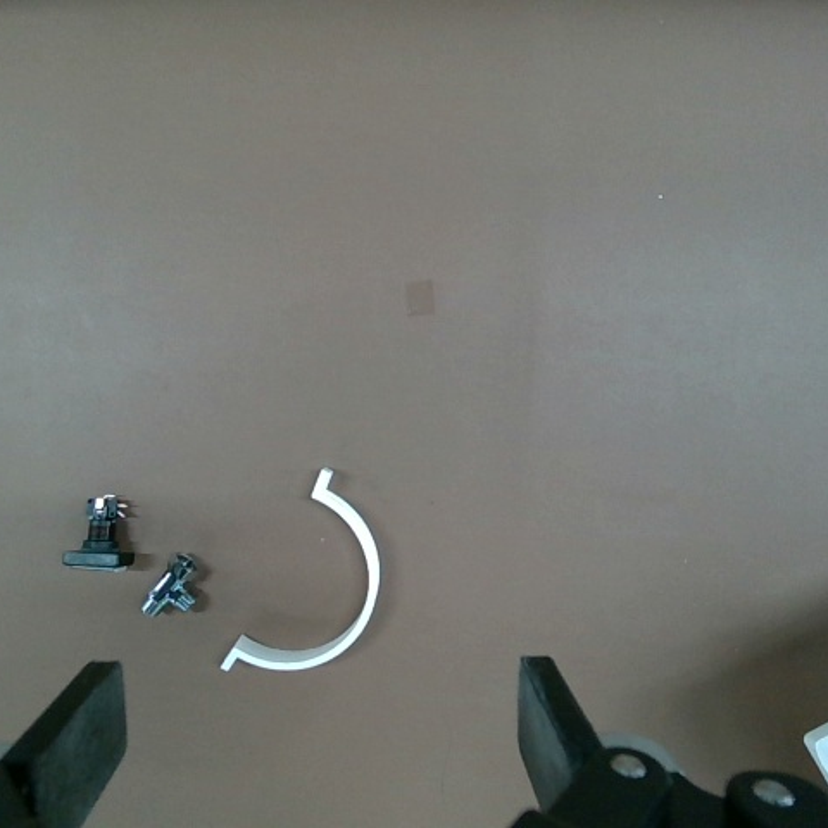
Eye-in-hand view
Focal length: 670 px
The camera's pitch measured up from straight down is 2 degrees.
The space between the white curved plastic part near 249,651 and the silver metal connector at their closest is 4.7cm.
